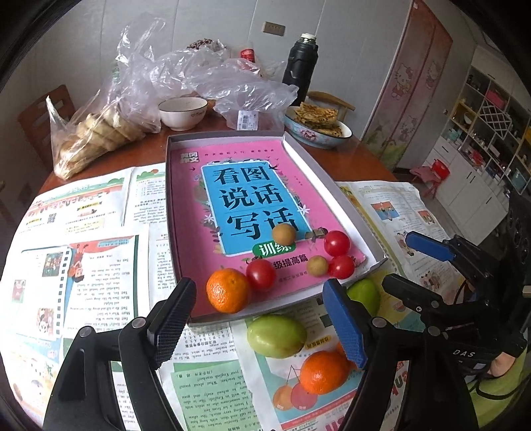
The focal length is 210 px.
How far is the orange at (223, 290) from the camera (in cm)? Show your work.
Physical size ≈ 3.6 cm
Opposite edges: (206, 290), (250, 290)
Size in pixels = 250 − 206 = 44 px
Distance from the camera = focal length × physical size / size in pixels = 210 × 3.6 / 44 = 17.2 cm
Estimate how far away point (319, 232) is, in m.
0.258
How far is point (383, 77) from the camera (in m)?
1.090
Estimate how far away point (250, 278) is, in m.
0.179
